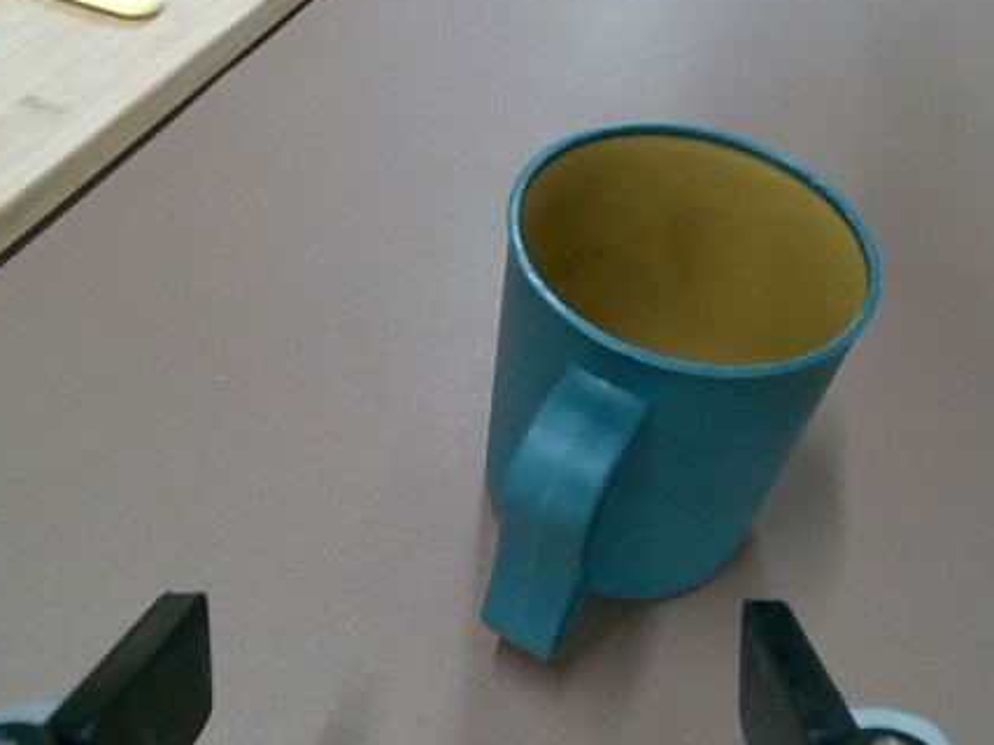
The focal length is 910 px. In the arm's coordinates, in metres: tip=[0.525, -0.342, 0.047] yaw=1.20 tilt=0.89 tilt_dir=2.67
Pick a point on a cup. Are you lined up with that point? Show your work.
Cup: at (692, 287)
Going straight down, the gripper lands at: (464, 725)
Gap right in the image ≈ 0.054 m
Gap up in the image ≈ 0.097 m
Image right, in the arm's axes = (cos(yaw), sin(yaw)) = (cos(1.20), sin(1.20)) = (0.362, 0.932)
Image up, in the arm's axes = (-sin(yaw), cos(yaw)) = (-0.932, 0.362)
Move = gap right · image right + gap up · image up = 0.054 · (0.362, 0.932) + 0.097 · (-0.932, 0.362) = (-0.071, 0.085) m
Target = tip + move = (0.525, -0.342) + (-0.071, 0.085) = (0.454, -0.257) m
Distance to move = √((-0.071)² + 0.085²) = 0.111 m
Lined up (within 0.02 m)? 0.111 ≥ 0.02, so no
